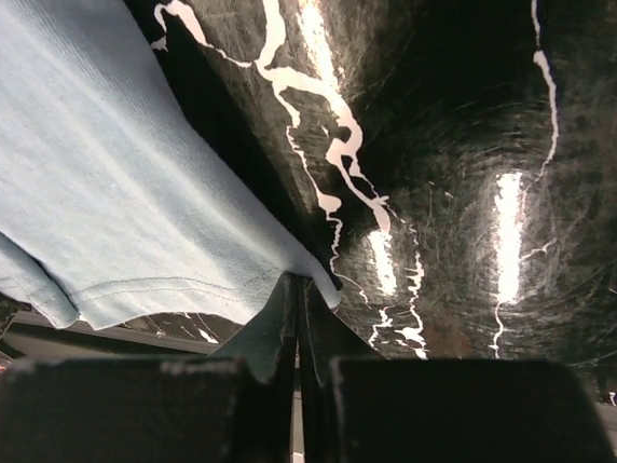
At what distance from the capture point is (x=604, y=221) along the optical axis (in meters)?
0.098

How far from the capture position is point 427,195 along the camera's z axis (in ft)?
0.356

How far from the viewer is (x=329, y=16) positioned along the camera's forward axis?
0.083 meters

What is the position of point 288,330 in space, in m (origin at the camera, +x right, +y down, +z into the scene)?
(-0.005, 0.022, 0.095)

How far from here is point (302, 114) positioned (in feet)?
0.334

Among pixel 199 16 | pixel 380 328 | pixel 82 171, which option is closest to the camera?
pixel 199 16

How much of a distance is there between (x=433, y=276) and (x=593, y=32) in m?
0.077

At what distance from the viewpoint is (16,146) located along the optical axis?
0.448 ft

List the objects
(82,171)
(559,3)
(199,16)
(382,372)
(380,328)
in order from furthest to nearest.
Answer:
(380,328)
(82,171)
(199,16)
(559,3)
(382,372)

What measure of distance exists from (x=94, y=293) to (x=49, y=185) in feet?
0.227

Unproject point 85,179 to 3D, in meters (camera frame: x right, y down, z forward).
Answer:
(-0.074, -0.017, 0.138)

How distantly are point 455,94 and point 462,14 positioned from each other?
16mm

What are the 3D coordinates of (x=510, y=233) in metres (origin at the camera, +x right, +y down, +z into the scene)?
(0.052, 0.001, 0.110)

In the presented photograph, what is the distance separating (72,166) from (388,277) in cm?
10.9

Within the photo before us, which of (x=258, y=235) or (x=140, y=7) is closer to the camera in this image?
(x=140, y=7)

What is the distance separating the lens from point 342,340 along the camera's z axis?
0.088 metres

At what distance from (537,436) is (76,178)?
0.148m

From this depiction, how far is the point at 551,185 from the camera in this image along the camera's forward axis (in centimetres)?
9.5

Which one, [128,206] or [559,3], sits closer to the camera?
[559,3]

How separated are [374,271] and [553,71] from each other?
78mm

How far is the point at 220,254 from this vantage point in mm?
139

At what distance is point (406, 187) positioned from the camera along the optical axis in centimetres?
10.9

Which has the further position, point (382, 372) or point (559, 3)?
point (559, 3)
